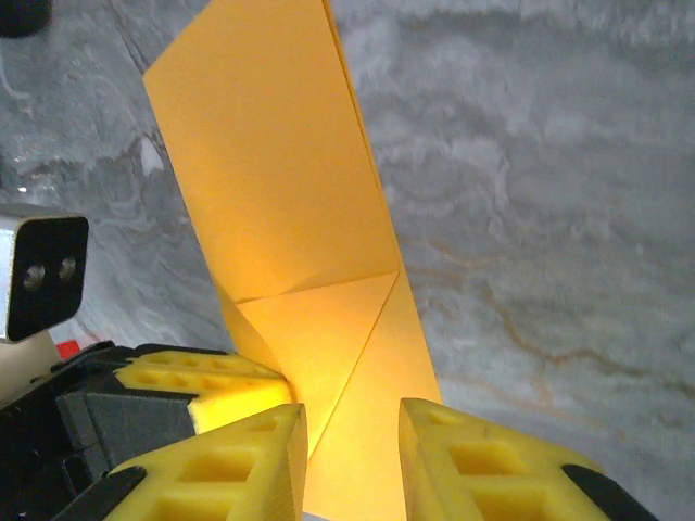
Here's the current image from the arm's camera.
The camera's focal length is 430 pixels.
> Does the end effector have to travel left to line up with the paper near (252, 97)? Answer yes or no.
Yes
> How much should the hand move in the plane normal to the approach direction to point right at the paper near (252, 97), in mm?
34 mm to the left / 61 mm up
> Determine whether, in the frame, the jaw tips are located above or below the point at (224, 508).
Above
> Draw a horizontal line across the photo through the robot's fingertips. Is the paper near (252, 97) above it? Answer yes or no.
Yes
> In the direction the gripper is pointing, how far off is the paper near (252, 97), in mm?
87 mm
